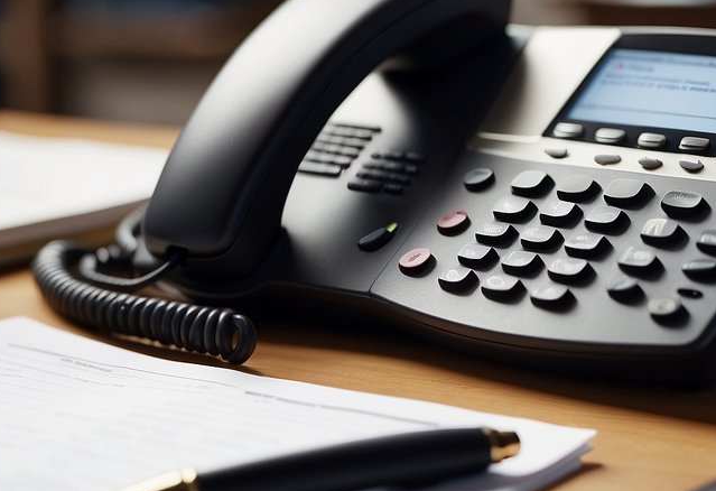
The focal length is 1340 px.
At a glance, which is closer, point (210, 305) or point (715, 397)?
point (715, 397)

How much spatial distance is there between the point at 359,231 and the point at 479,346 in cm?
10

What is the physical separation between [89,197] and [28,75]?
6.81 feet

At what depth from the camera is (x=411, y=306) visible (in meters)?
0.54

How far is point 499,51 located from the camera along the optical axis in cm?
65

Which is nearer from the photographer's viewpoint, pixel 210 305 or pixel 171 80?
pixel 210 305

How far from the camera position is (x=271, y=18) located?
2.10 feet

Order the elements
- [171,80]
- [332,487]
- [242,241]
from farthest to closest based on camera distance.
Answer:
[171,80] → [242,241] → [332,487]

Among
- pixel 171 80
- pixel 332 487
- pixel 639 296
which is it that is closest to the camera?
pixel 332 487

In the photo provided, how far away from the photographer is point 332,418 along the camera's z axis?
459mm

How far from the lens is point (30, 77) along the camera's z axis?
277 cm

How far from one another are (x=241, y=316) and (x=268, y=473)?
17 centimetres

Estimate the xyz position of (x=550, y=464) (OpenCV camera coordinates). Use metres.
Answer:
(0.06, 0.07, 0.42)

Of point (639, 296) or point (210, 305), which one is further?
point (210, 305)

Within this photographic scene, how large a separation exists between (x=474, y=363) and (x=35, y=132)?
28.1 inches

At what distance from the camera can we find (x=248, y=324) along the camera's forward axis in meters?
0.54

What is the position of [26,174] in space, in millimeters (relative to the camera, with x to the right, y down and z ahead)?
(-206, -44, 858)

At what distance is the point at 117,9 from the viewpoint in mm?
2738

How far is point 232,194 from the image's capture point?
1.92 ft

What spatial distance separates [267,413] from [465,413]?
69 millimetres

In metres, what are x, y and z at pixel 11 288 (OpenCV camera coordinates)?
(-0.17, 0.02, 0.69)

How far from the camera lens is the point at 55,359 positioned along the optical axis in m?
0.54

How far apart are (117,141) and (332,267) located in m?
0.56
